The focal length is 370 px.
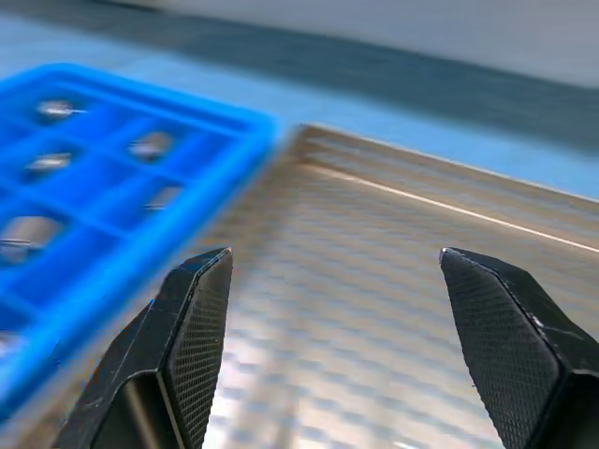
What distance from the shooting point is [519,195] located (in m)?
0.273

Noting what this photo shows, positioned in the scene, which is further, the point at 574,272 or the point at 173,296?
the point at 574,272

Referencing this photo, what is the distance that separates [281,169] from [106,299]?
183 millimetres

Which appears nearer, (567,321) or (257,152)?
(567,321)

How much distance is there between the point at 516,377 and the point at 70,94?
38.0 cm

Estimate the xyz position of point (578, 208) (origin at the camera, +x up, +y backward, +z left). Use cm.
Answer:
(1.4, -26.3, -21.0)

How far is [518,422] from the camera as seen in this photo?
2.61 inches

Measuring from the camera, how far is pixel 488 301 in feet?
0.258

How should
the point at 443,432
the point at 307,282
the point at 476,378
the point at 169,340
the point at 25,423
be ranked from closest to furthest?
the point at 169,340 → the point at 476,378 → the point at 25,423 → the point at 443,432 → the point at 307,282

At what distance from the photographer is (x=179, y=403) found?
2.45 inches

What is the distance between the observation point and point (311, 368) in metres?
0.201

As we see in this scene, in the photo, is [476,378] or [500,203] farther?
[500,203]

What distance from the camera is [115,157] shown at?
0.268 m

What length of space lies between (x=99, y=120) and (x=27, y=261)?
0.154 metres

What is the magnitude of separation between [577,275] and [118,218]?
0.314m

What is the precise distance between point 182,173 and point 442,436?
0.227 metres

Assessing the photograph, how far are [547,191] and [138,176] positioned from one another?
0.294 m

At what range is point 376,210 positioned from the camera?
0.294 m

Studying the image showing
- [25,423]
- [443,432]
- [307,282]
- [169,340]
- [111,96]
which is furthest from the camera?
[111,96]

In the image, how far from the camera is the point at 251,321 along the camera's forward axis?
0.719 ft

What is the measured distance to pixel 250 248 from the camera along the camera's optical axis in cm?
26.0

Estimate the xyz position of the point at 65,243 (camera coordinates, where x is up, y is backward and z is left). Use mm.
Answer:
(-10, -209, 128)

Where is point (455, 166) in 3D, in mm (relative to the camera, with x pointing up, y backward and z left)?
(46, -280, -127)
